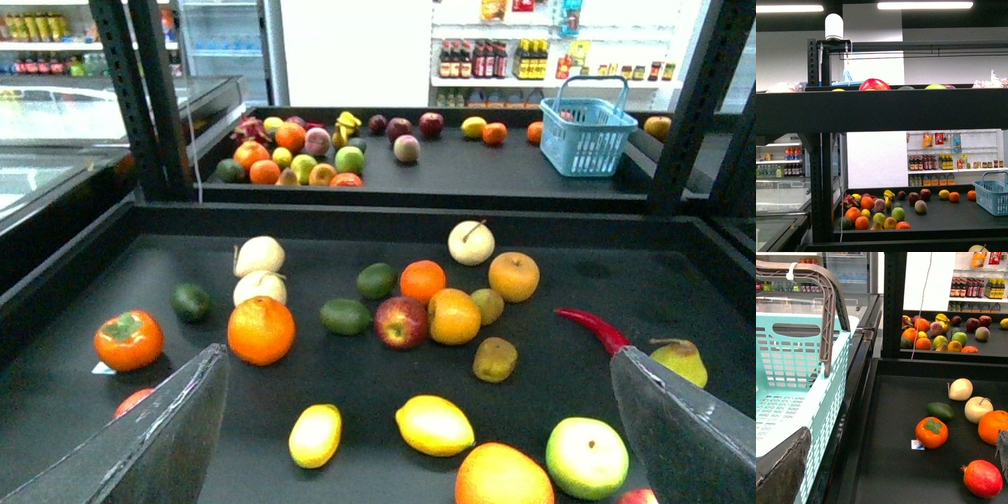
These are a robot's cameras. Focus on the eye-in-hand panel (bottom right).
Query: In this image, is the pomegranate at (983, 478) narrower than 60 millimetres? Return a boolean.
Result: False
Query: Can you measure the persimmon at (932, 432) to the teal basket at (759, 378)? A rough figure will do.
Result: Approximately 450 millimetres.
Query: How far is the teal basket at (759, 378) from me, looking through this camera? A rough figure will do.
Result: Depth: 551 millimetres.
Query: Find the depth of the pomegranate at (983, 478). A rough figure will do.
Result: Maybe 498 millimetres.
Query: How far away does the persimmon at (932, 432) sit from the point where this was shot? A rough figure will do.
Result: Depth: 620 millimetres.
